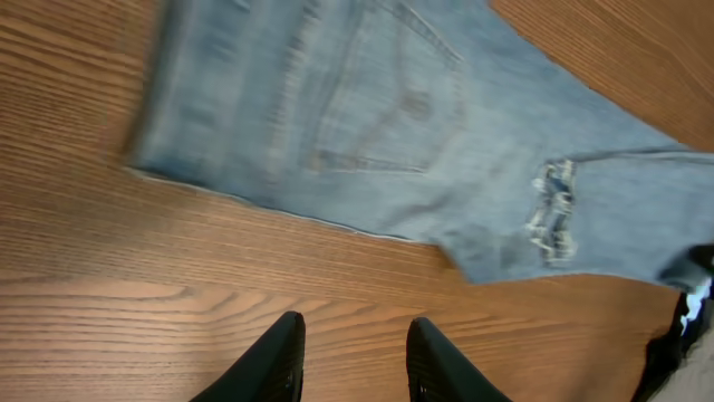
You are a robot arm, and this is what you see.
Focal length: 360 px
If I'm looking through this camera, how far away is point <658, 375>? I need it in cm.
65.5
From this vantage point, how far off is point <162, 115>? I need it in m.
0.258
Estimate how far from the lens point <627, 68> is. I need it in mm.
439
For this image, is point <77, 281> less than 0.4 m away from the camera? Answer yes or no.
yes
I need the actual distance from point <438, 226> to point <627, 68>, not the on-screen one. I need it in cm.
31.4
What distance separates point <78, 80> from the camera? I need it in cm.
23.5
